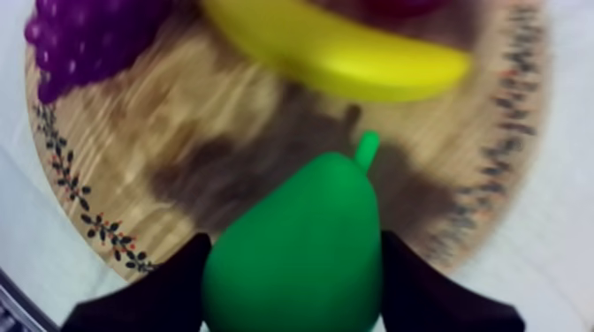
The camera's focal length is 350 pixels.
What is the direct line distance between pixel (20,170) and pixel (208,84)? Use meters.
About 0.164 m
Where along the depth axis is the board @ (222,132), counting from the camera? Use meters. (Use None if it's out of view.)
About 0.169 m
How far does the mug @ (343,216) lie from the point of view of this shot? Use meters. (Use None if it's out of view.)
None
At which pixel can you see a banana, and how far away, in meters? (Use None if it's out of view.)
(336,53), 0.123 m
